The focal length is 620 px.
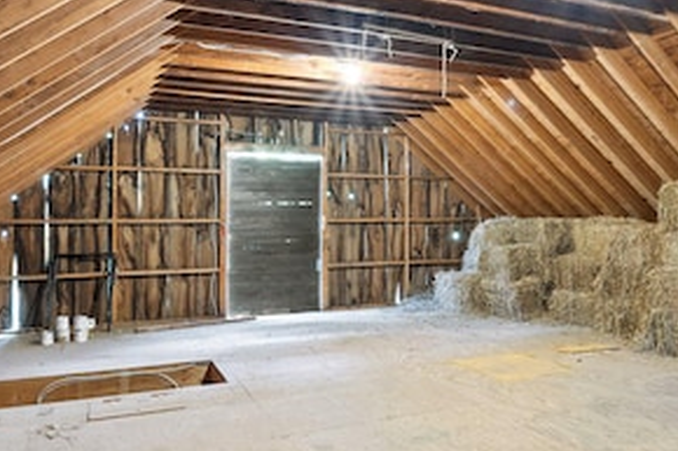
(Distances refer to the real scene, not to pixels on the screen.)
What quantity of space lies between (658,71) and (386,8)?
232 centimetres

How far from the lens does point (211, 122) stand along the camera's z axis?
28.7 ft

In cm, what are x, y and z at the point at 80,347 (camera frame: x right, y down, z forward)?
(-245, 123, 665)

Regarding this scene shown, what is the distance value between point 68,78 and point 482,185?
581 cm

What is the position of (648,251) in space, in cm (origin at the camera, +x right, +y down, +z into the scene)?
(310, 25, 569)

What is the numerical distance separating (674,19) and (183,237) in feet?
21.1

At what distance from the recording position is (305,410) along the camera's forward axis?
12.6 feet

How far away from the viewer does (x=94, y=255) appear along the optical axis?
831cm

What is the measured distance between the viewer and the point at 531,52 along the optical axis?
5534 millimetres

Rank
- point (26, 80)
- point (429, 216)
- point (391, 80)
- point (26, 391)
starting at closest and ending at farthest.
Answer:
point (26, 80), point (26, 391), point (391, 80), point (429, 216)

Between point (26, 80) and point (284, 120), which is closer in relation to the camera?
point (26, 80)

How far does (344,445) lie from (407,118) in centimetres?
617

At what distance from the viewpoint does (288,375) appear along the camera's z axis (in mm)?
4803

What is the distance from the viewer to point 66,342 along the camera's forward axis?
273 inches

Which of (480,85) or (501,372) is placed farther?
(480,85)

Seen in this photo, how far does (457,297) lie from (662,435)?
4.99m

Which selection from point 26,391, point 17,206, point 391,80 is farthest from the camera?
point 17,206

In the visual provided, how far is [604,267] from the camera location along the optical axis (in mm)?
6143

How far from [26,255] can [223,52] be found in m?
3.74

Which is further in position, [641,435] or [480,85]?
[480,85]

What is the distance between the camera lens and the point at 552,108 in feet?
20.7

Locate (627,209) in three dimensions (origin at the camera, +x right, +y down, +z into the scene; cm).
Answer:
(352, -20, 702)

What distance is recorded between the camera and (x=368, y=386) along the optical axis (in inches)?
170
